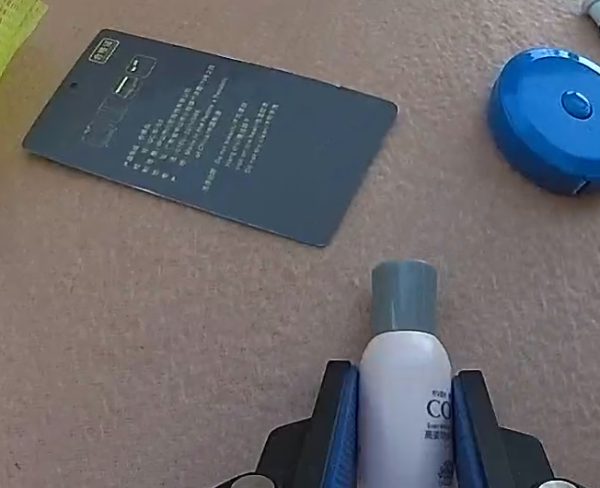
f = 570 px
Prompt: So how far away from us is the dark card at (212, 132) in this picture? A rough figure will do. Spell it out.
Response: Fifteen centimetres.

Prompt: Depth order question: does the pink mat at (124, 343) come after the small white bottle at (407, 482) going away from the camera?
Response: Yes.

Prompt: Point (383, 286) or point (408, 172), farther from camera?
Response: Point (408, 172).

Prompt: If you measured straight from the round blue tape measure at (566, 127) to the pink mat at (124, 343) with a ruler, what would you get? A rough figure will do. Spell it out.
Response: Thirteen centimetres.

